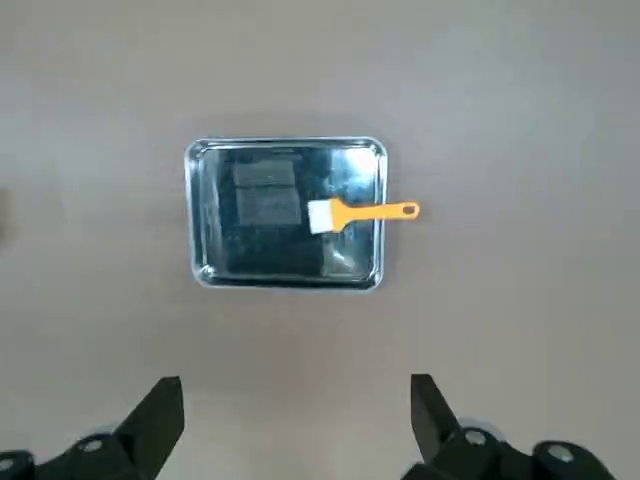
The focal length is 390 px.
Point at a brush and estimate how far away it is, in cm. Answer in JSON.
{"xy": [330, 215], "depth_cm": 52.7}
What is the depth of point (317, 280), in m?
0.550
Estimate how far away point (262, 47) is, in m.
0.500
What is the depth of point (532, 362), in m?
0.541
